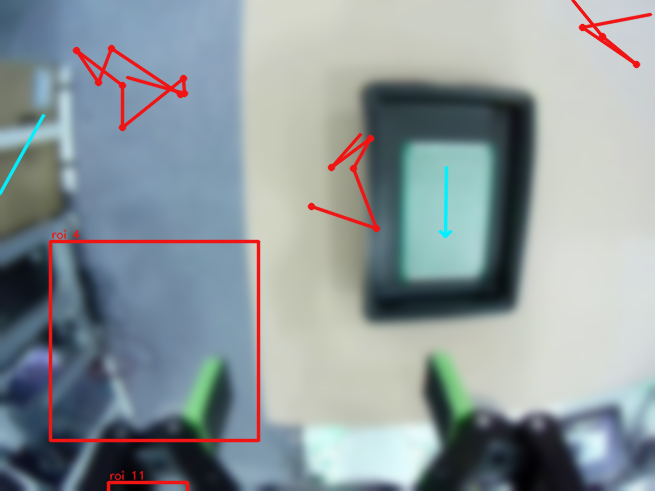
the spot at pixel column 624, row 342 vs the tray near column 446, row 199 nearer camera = the tray near column 446, row 199
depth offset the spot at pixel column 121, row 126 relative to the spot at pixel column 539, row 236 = 0.789 metres
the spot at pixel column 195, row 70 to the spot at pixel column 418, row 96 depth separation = 0.791 metres
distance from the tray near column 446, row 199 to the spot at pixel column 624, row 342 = 0.331 metres
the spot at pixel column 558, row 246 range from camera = 0.310 metres
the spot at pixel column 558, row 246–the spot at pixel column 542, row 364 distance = 0.145 metres
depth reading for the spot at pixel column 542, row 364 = 0.358 metres
